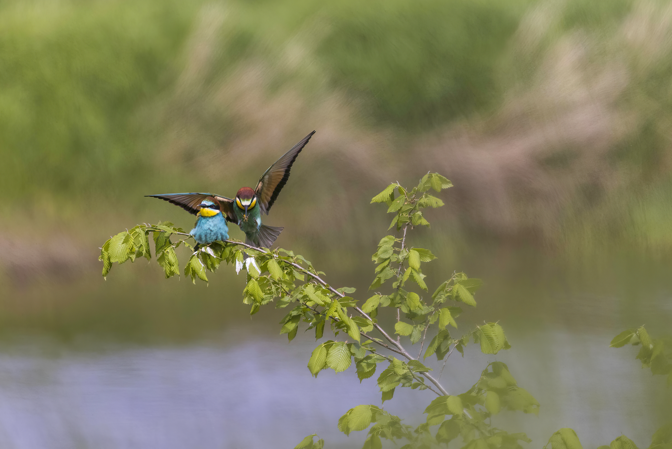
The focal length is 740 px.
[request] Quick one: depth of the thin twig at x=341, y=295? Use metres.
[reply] Roughly 1.3m
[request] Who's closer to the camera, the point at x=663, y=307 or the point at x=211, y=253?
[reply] The point at x=211, y=253
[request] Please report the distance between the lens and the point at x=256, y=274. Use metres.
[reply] Roughly 1.2m
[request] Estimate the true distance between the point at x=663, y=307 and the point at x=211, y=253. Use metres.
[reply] Roughly 1.1m
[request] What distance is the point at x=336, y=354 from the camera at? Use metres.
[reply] Roughly 1.2m
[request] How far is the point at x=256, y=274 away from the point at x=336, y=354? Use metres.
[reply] Roughly 0.2m
